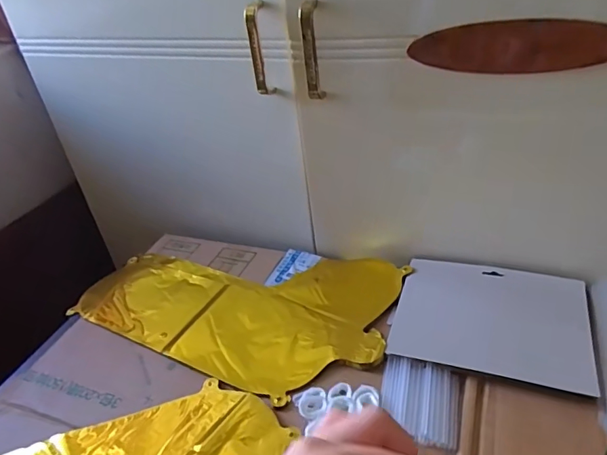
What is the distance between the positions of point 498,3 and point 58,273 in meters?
0.957

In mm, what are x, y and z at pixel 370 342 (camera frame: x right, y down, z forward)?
(72, 125, 521)

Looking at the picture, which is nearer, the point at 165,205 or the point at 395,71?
the point at 395,71

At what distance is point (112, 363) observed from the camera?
1.790ft

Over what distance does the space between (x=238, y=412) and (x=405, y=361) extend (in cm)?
17.6

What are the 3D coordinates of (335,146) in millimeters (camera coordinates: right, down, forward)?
(40, -103, 614)

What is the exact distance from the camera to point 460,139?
2.046 feet

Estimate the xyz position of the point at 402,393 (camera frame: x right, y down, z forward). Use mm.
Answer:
(96, 160, 464)

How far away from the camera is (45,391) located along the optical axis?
0.529m

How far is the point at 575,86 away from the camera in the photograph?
0.570 meters

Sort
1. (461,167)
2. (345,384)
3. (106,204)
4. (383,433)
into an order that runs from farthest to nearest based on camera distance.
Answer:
(106,204), (461,167), (345,384), (383,433)

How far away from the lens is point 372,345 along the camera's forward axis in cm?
51.5

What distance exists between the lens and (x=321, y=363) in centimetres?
50.8

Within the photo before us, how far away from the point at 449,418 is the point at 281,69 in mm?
419

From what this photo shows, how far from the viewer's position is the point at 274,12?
537mm

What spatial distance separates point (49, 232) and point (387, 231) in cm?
70.0

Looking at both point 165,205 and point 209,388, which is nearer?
point 209,388

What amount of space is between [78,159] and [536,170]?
76.0 cm

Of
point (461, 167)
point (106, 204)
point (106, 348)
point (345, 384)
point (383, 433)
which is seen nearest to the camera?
point (383, 433)

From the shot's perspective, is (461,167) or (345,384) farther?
(461,167)

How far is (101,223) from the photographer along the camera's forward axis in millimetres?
950

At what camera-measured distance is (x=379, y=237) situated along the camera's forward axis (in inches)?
26.27

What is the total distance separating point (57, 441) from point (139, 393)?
8.4 centimetres
